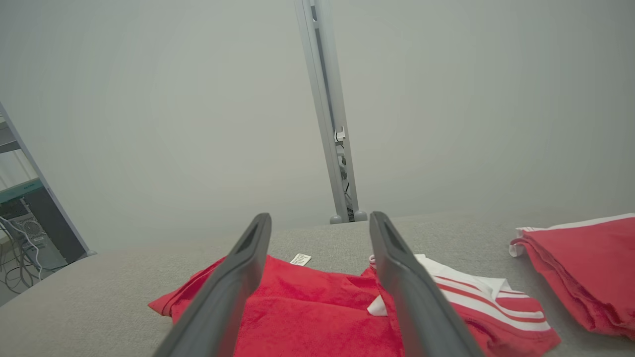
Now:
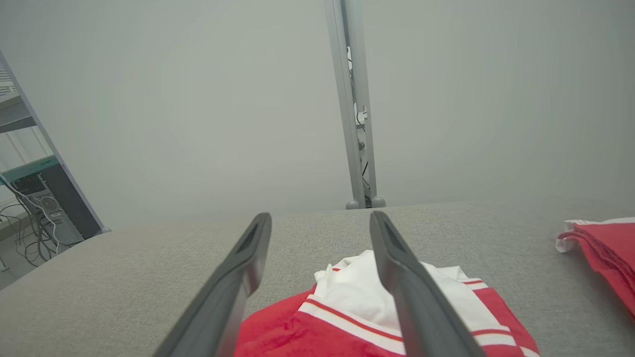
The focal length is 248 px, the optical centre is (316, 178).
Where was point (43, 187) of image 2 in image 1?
[26, 211]
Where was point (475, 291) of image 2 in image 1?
hidden
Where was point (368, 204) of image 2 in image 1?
[351, 218]
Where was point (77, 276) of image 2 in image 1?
[64, 299]
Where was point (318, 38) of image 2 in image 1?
[297, 64]
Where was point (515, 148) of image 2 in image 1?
[484, 160]
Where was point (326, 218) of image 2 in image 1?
[307, 234]
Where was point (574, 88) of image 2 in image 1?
[533, 104]
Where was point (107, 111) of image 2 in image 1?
[94, 135]
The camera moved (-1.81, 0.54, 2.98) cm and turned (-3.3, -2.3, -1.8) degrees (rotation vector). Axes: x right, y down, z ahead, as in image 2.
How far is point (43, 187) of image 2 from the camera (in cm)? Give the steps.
Match in image 1: (26, 211)
Lens distortion: too large to triangulate
Estimated depth ≈ 130.5 cm
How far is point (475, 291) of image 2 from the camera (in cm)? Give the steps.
Match in image 1: hidden, so can't triangulate
Estimated depth ≈ 20.5 cm
